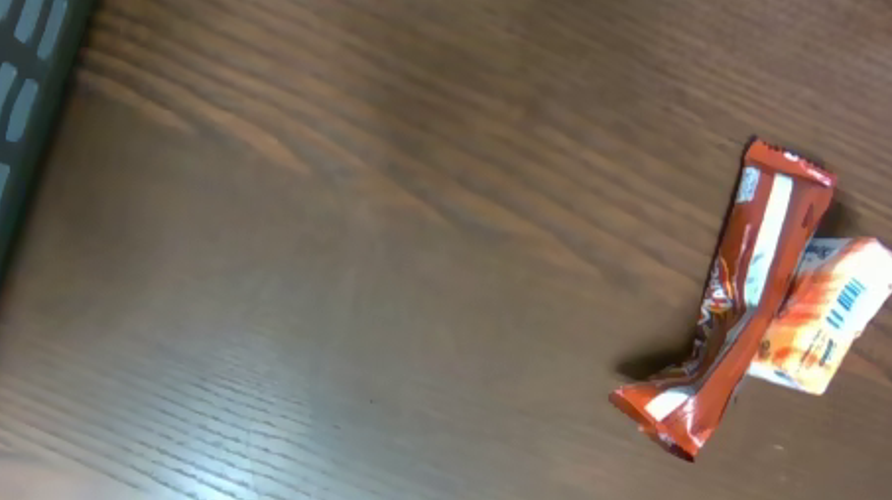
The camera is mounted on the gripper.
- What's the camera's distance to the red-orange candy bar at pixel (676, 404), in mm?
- 312 mm
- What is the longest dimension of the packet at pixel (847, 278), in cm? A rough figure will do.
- 8 cm
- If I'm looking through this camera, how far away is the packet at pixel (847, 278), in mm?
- 296 mm
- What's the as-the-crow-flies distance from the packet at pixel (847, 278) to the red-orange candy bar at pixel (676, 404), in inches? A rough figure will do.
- 4 in
